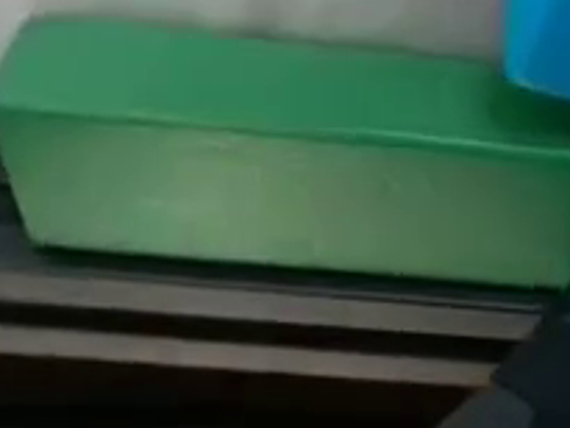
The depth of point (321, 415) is 11.9 centimeters.
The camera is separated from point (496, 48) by 9.2 centimeters.
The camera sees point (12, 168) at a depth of 9.8 centimeters.
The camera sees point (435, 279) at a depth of 10.2 centimeters.
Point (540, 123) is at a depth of 8.5 centimeters.
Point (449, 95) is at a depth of 8.9 centimeters.
